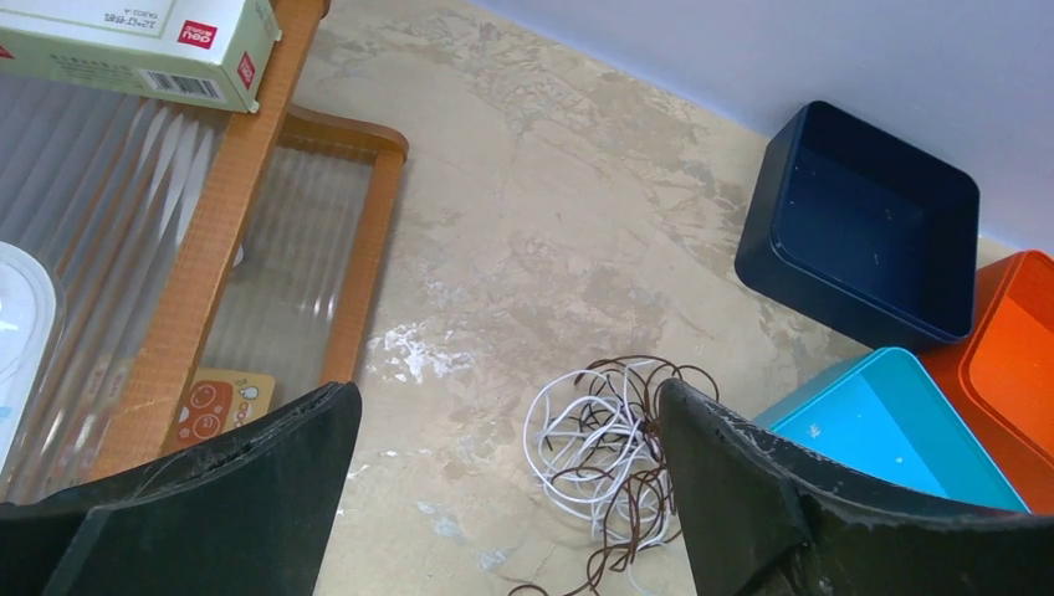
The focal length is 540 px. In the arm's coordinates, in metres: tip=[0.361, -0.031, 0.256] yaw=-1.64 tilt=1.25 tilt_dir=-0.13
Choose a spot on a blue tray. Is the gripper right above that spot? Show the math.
Blue tray: pixel (869, 415)
Where the gripper would land: (450, 477)
Error right in the picture ~ 0.346 m
Error up in the picture ~ 0.057 m
Picture right, in the arm's axes = (cos(yaw), sin(yaw)) = (cos(-1.64), sin(-1.64)) = (-0.069, -0.998)
Picture up, in the arm's axes = (-sin(yaw), cos(yaw)) = (0.998, -0.069)
Move = error right * picture right + error up * picture up = 0.346 * (-0.069, -0.998) + 0.057 * (0.998, -0.069) = (0.033, -0.349) m
New position = tip + move = (0.361, -0.031) + (0.033, -0.349) = (0.394, -0.380) m
Distance to move = sqrt(0.033**2 + (-0.349)**2) = 0.351 m
Lined up (within 0.02 m)? 0.351 >= 0.02, so no
